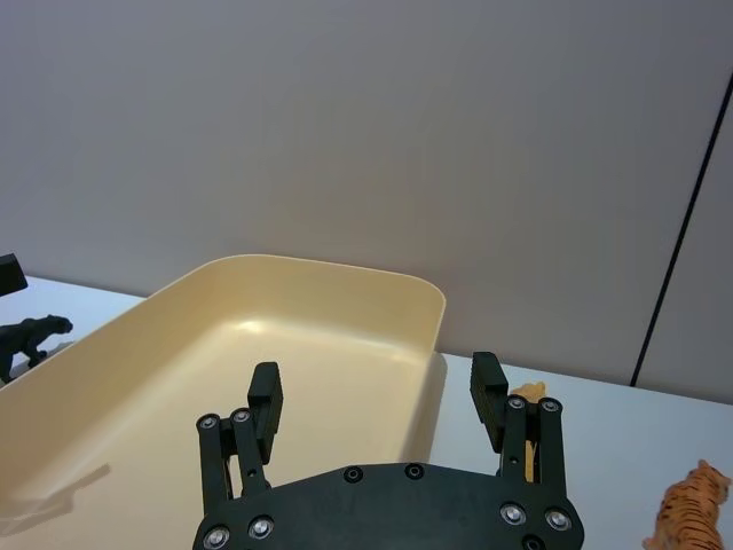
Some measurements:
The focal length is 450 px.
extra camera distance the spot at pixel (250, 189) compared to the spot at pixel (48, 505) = 0.15 m.
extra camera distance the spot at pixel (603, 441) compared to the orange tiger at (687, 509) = 0.11 m.
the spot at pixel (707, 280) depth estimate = 0.36 m.
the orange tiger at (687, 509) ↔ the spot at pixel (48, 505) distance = 0.39 m.
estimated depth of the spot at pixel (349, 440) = 0.36 m.
